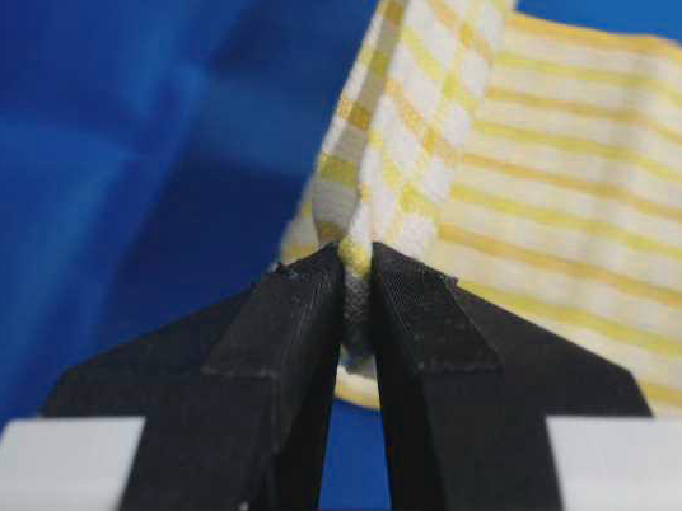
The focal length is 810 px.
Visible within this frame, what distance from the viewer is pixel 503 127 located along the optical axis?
0.238 metres

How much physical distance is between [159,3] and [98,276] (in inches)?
3.69

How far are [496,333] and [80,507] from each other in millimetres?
50

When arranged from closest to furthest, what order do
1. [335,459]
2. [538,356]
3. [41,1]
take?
[538,356]
[335,459]
[41,1]

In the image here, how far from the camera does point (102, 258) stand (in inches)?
9.03

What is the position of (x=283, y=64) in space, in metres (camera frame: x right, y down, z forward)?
(-0.018, -0.059, 0.249)

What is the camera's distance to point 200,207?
0.767 feet

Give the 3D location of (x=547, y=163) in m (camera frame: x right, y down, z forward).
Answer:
(0.060, -0.027, 0.233)

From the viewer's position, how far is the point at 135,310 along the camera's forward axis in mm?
224

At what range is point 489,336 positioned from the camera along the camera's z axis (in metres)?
0.093

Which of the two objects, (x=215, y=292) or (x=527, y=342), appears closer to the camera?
(x=527, y=342)

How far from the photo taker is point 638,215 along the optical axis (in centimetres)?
22.6

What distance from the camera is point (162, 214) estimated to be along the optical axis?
233mm

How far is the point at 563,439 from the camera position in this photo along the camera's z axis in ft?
0.236

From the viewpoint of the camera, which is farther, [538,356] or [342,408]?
[342,408]

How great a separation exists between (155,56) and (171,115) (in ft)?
0.073

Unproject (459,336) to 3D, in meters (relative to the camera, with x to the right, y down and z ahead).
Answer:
(0.014, 0.009, 0.094)

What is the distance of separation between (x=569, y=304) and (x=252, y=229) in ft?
0.296

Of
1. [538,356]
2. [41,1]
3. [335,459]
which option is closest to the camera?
[538,356]

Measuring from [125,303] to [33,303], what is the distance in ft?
0.085

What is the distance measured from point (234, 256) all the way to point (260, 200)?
18mm

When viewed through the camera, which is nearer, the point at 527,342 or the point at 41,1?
the point at 527,342

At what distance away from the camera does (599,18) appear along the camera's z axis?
252 mm
